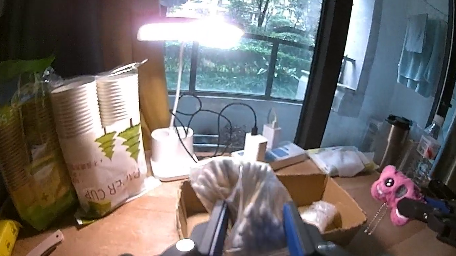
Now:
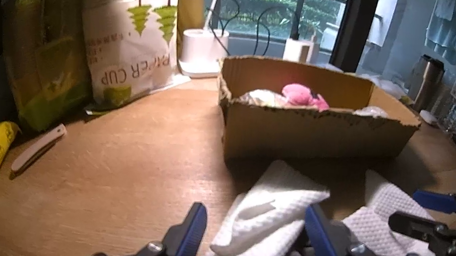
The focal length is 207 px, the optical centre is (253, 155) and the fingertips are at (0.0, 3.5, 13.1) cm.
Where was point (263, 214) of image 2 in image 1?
out of view
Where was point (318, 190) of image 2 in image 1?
out of view
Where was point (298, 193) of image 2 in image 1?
out of view
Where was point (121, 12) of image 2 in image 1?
[91, 143]
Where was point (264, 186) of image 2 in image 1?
out of view
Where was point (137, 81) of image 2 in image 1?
[115, 196]
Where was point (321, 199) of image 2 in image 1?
out of view
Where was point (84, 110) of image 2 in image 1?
[75, 218]
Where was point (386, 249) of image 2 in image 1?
out of view
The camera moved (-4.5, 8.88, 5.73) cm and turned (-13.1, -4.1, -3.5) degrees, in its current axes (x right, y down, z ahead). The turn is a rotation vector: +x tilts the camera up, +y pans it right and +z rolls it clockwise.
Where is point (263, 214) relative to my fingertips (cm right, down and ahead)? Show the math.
Match in image 1: out of view, so can't triangulate
Depth: about 12.9 cm
Right of the camera = (x - centre x) * depth / focal length = (263 - 253) * 12.9 / 207 = 0.6 cm
Down from the camera = (y - centre y) * depth / focal length = (214 - 155) * 12.9 / 207 = 3.7 cm
Offset = (right, down, depth) - fingertips = (0.6, 3.7, 12.9) - (0.0, 3.5, 13.1) = (0.6, 0.2, -0.2) cm
Between the fingers? yes
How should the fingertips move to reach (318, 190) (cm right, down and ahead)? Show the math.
Match in image 1: out of view, so can't triangulate
Depth: about 17.1 cm
Right of the camera: about 5.6 cm
Down from the camera: about 3.0 cm
Offset = (right, down, depth) - fingertips = (5.6, 3.0, 17.1) - (0.0, 3.5, 13.1) = (5.6, -0.5, 4.0) cm
Between the fingers? no
